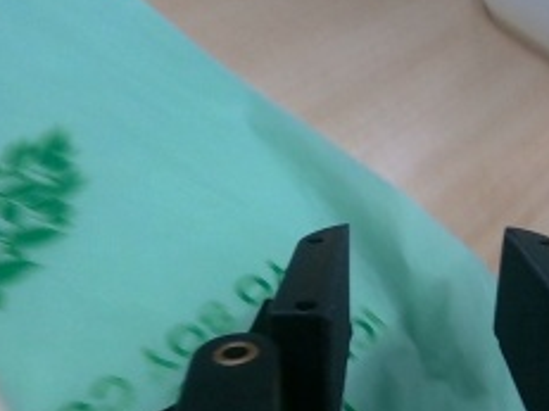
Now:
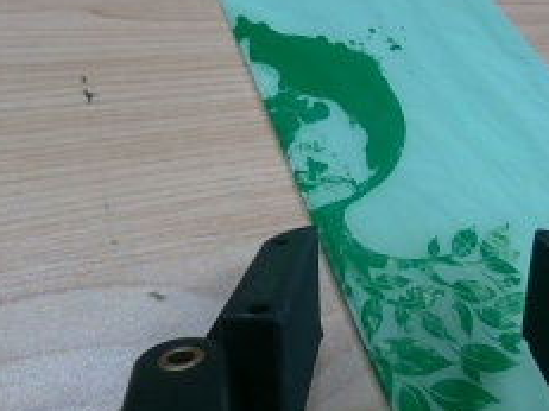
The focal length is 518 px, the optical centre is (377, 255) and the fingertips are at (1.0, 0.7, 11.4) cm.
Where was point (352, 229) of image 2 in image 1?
out of view
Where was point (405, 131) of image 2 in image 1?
out of view
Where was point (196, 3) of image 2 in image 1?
out of view
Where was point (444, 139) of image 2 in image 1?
[6, 78]
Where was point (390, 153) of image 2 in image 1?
out of view
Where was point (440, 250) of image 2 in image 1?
out of view
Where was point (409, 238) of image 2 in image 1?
out of view
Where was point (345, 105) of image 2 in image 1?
out of view
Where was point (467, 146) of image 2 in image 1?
[28, 76]
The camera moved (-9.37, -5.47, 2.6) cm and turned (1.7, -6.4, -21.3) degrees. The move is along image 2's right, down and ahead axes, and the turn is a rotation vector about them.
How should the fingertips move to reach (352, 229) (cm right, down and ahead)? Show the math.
Same point in image 1: out of view, so can't triangulate
Estimated depth ≈ 13.1 cm
Right of the camera = (x - centre x) * depth / focal length = (352 - 377) * 13.1 / 518 = -0.6 cm
Down from the camera = (y - centre y) * depth / focal length = (229 - 255) * 13.1 / 518 = -0.7 cm
Offset = (right, down, depth) - fingertips = (-0.6, -0.7, 13.1) - (1.0, 0.7, 11.4) = (-1.6, -1.4, 1.7) cm
Would the fingertips close on that exact spot? no
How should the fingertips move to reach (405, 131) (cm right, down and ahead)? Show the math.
Same point in image 1: out of view, so can't triangulate
Estimated depth ≈ 15.4 cm
Right of the camera = (x - centre x) * depth / focal length = (405 - 377) * 15.4 / 518 = 0.8 cm
Down from the camera = (y - centre y) * depth / focal length = (131 - 255) * 15.4 / 518 = -3.7 cm
Offset = (right, down, depth) - fingertips = (0.8, -3.7, 15.4) - (1.0, 0.7, 11.4) = (-0.2, -4.4, 4.0) cm
Would the fingertips close on that exact spot? no
